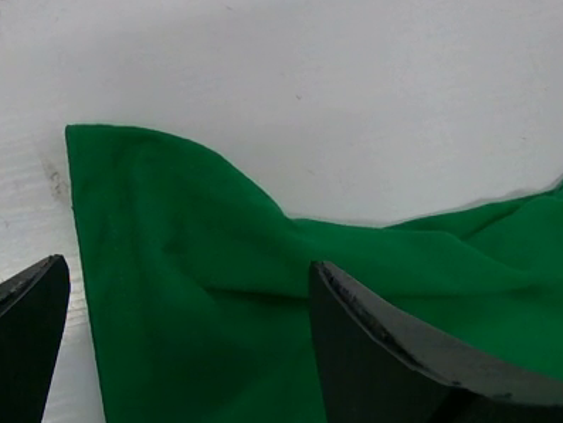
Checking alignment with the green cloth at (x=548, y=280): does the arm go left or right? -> Right
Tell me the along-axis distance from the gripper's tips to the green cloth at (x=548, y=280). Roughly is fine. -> 0.05 metres
